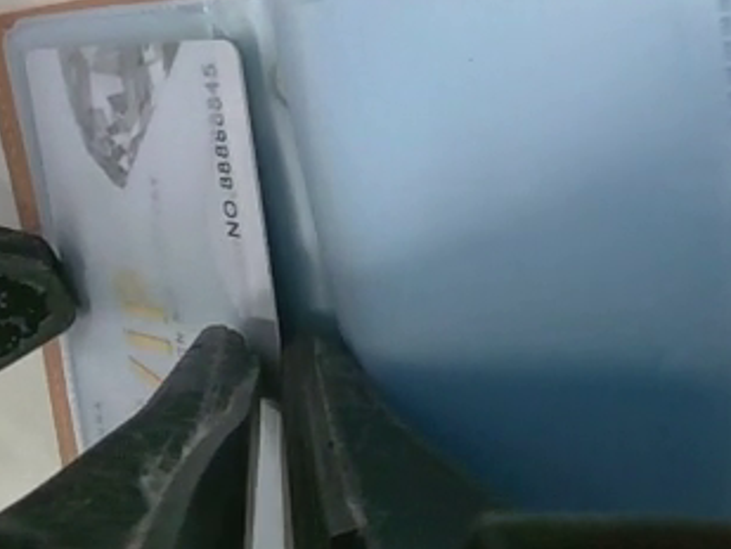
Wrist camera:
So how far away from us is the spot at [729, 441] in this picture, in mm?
It's about 106 mm away.

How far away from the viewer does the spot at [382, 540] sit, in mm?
Its depth is about 73 mm.

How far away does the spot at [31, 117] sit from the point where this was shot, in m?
It's roughly 0.175 m from the lens.

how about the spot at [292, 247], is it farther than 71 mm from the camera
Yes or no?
Yes

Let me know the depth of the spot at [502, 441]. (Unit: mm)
124 mm from the camera.

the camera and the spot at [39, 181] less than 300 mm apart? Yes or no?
Yes

